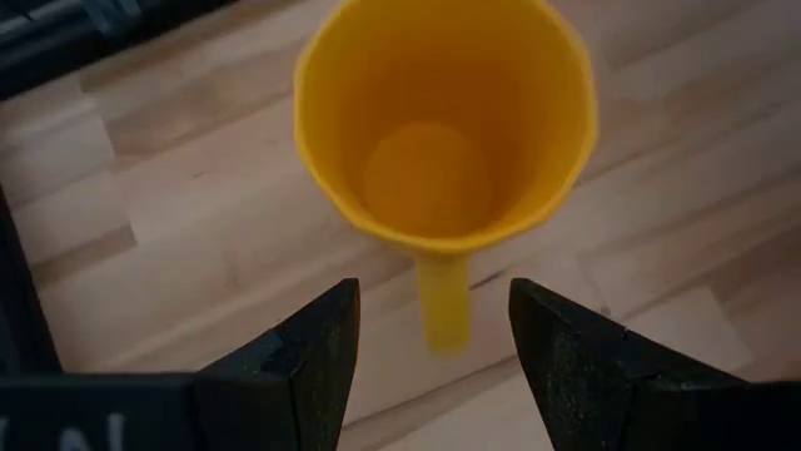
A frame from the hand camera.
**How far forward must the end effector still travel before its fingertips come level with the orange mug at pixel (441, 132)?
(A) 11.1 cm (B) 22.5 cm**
A

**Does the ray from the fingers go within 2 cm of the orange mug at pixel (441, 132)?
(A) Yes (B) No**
B

